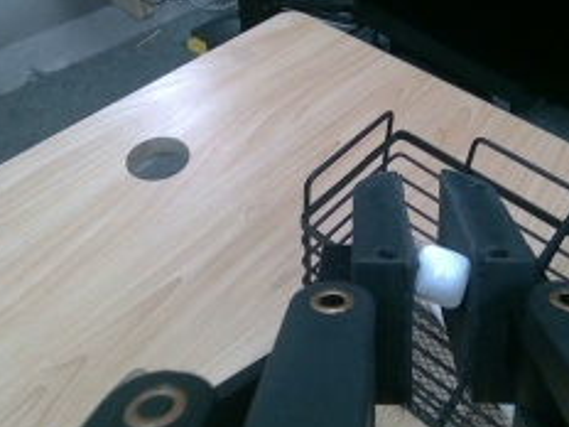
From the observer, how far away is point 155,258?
387 millimetres

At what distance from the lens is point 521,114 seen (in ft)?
4.447

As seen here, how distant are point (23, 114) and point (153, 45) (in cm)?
40.4

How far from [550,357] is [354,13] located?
1635mm

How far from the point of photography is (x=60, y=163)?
450 mm

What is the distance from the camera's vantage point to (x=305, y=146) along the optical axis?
45.5 centimetres

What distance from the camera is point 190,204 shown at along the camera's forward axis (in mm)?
418

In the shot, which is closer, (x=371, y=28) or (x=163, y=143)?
(x=163, y=143)

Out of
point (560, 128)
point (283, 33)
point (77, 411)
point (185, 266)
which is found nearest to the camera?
point (77, 411)

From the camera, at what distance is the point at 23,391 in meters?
0.332

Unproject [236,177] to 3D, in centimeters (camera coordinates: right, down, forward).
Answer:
(-3.7, -2.9, 43.4)

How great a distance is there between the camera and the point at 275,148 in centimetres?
45.4

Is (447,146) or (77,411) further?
(447,146)

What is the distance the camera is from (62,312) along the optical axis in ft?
1.194

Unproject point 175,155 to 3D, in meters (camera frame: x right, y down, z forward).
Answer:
(-0.088, -0.048, 0.452)

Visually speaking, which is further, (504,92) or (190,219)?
(504,92)

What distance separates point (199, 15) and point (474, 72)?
88.0cm

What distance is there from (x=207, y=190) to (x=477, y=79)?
115.6 cm

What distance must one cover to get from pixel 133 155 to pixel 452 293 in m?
0.405

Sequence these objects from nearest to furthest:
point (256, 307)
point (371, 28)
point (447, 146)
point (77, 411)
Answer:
point (77, 411) → point (256, 307) → point (447, 146) → point (371, 28)

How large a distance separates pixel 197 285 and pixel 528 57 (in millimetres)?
1151

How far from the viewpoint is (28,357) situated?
346 millimetres

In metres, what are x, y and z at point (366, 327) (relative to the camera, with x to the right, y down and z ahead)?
(0.010, 0.014, 0.066)
